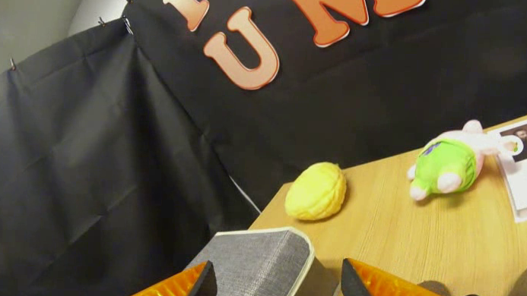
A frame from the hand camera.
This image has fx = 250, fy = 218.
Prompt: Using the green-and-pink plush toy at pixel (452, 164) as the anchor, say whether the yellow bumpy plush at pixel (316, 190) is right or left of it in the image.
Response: left

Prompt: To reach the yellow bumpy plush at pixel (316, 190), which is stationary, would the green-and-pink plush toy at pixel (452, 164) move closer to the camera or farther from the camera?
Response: farther

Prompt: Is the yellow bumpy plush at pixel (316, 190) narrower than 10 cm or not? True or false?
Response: false

